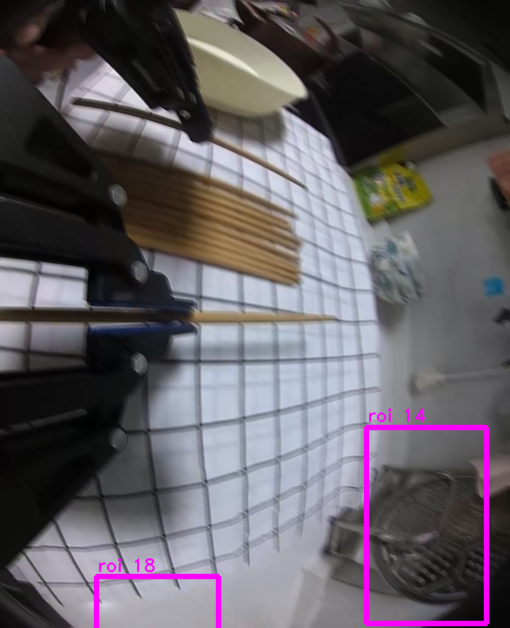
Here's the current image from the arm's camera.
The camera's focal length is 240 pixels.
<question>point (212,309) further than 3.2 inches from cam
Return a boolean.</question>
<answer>true</answer>
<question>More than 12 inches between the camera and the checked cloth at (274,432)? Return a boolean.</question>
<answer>false</answer>
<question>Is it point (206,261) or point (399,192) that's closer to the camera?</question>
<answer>Point (206,261).</answer>
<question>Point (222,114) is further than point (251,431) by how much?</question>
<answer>Approximately 1.9 inches.</answer>
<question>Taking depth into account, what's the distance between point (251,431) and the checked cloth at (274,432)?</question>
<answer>Roughly 1.0 inches.</answer>
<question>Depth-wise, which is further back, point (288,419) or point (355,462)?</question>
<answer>Point (355,462), I'd say.</answer>
